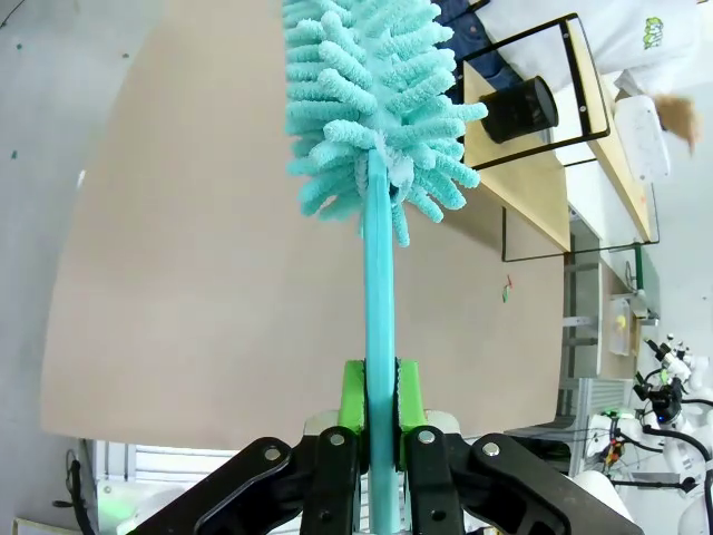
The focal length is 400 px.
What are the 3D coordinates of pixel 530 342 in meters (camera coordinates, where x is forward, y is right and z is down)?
(0.944, 0.433, 0.174)

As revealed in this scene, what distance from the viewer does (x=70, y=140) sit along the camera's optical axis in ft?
3.039

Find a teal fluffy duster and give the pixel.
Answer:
[368, 100]

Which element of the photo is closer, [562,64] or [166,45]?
[166,45]

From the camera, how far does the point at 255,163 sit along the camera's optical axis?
0.491 meters

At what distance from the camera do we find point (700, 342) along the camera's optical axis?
2582mm

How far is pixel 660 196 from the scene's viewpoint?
267.6cm

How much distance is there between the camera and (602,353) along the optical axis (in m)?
1.746

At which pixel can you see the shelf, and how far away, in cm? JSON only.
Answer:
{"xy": [525, 194], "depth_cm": 63.6}

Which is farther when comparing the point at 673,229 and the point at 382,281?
the point at 673,229

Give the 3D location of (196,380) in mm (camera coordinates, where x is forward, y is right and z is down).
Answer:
(415, -180, 119)

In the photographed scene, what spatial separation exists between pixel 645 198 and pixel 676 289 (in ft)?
10.595

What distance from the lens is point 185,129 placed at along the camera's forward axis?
1.405ft

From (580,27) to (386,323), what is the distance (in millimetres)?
559

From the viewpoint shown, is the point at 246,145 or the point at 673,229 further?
the point at 673,229

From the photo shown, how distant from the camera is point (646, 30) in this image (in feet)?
1.897

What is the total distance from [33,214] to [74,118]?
312 mm

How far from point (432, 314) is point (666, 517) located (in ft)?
12.356

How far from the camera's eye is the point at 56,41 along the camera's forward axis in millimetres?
859
